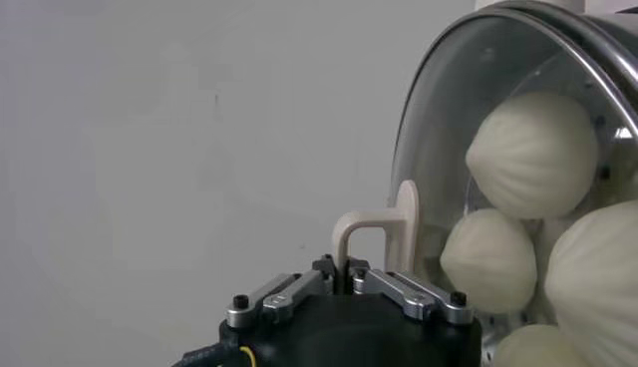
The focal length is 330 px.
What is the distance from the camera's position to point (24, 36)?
0.47 m

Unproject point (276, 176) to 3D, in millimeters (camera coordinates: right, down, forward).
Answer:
(-70, -16, 503)

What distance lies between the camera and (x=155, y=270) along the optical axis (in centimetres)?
51.4

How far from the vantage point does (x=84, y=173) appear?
1.628 ft

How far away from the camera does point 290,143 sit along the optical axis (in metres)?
0.50

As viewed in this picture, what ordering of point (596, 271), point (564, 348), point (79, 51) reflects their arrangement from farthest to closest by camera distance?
point (79, 51) → point (564, 348) → point (596, 271)

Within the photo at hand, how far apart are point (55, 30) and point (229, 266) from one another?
0.43 m

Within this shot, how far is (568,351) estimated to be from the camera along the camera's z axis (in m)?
0.17

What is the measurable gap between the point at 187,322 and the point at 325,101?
0.41m

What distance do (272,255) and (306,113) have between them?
0.23 meters

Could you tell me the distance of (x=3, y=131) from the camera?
0.49 metres

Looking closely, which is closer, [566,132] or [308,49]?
[566,132]

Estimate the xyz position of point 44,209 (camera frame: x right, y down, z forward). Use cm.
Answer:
(-42.9, 3.6, 50.0)

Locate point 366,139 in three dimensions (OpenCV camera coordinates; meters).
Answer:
(0.067, -0.072, 0.498)

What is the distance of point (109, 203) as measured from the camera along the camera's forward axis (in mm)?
502

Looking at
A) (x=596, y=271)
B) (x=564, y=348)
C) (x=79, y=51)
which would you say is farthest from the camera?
(x=79, y=51)

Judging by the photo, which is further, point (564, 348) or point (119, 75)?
point (119, 75)

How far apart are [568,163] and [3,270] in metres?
0.73

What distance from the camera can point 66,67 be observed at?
48.0 centimetres

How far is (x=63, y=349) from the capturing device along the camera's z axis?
524mm

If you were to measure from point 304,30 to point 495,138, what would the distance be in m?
0.37

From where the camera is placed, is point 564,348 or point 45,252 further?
point 45,252

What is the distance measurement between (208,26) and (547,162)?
47.0 cm
